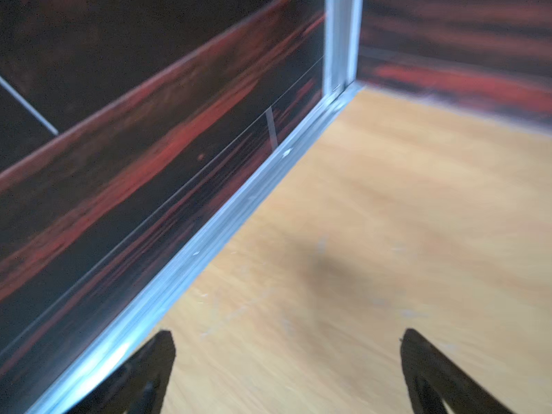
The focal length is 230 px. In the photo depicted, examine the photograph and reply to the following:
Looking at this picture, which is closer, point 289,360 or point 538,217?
point 289,360

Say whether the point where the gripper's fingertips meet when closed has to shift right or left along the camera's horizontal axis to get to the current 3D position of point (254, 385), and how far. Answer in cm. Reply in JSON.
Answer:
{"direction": "left", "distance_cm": 2.1}

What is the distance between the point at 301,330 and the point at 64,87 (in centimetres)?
27.1

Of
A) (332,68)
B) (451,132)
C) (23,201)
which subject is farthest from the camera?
(332,68)

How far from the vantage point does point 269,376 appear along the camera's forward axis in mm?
202

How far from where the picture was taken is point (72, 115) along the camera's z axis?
191 mm

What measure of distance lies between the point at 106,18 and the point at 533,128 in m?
0.494

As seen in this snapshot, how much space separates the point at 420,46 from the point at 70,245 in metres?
0.495

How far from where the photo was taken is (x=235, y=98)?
31.8cm

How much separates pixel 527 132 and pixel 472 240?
19.3 centimetres

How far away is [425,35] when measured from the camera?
1.058 feet

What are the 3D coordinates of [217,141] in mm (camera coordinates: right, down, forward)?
(-80, -84, 322)

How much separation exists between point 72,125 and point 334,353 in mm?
285

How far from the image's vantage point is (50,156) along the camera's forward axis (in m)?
0.191

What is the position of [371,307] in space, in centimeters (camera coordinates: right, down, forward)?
(9.1, 8.9, 21.7)

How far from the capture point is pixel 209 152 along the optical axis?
319 millimetres

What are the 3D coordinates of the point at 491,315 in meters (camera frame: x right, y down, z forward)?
(0.189, 0.089, 0.198)

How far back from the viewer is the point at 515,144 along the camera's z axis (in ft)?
0.964

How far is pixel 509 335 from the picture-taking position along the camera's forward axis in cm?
18.9

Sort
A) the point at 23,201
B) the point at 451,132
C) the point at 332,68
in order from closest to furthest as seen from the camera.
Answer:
the point at 23,201 → the point at 451,132 → the point at 332,68

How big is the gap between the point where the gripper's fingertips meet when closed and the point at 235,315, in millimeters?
155

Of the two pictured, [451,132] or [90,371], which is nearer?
[90,371]

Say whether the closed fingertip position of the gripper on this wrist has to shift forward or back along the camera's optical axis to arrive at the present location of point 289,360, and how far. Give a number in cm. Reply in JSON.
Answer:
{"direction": "forward", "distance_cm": 11.1}

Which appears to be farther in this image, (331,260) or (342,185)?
(342,185)

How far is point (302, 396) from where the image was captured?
0.190 meters

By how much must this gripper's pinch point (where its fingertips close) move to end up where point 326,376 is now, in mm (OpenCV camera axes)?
(41, 83, 100)

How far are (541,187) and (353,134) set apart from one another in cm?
22.2
